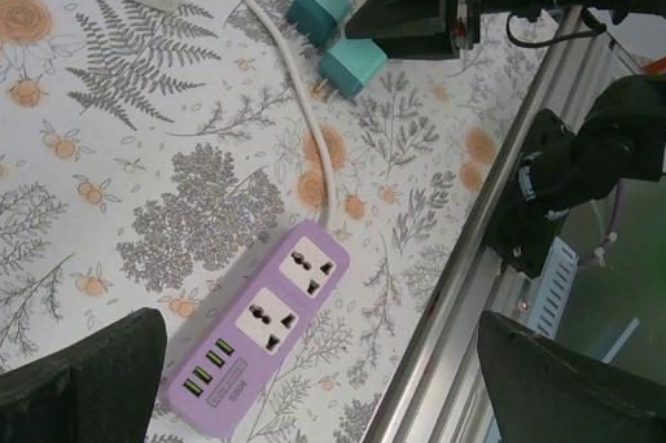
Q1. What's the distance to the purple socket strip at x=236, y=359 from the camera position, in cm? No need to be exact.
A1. 32 centimeters.

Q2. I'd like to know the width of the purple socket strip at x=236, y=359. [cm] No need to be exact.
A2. 5 centimeters.

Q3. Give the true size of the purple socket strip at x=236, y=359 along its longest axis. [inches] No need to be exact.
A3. 6 inches.

